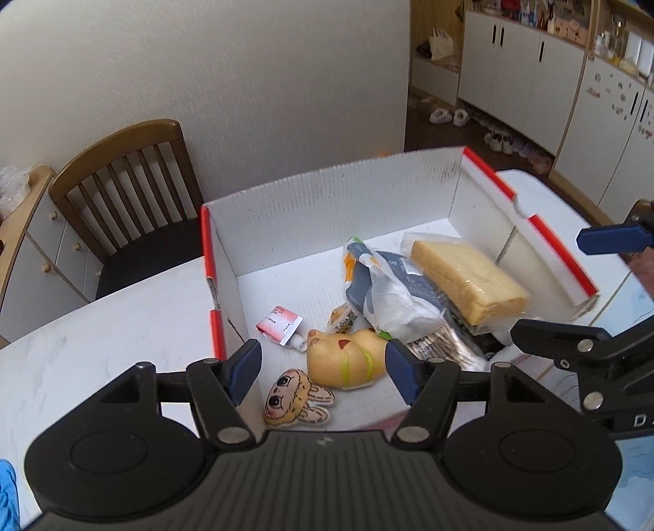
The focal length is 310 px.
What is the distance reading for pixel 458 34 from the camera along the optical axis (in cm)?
177.8

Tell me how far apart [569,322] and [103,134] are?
109.2 cm

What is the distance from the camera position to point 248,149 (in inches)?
37.98

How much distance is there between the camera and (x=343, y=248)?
0.353 m

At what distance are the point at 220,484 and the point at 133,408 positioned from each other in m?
0.035

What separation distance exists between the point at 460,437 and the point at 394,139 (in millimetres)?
1337

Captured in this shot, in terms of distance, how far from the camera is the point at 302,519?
37mm

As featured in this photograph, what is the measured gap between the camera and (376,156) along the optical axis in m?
1.238

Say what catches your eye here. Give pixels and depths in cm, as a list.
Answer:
- pink sachet (279, 324): 27.0 cm
- wooden chair (123, 192): 78.9 cm
- yellow plush (348, 359): 22.9 cm
- small doll-face charm (294, 399): 22.5 cm

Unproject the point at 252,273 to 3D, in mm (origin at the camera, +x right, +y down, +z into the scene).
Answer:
(-80, 1, 342)

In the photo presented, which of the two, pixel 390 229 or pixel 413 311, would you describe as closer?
pixel 413 311

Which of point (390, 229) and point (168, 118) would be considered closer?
point (390, 229)

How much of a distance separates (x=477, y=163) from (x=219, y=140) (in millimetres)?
852

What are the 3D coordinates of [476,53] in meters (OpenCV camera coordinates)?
(1.159, -1.653, 1.648)

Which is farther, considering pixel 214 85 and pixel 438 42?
pixel 438 42

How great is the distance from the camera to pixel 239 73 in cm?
75.4

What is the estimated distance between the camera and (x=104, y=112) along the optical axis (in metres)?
0.626

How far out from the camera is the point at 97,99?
58.5 cm
